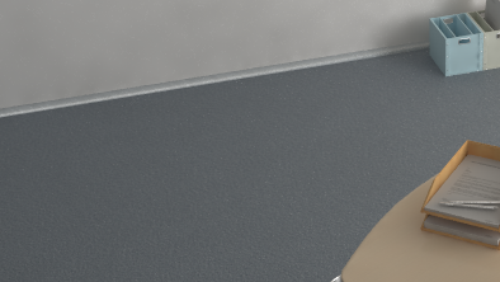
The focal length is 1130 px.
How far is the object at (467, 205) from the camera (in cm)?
297.3
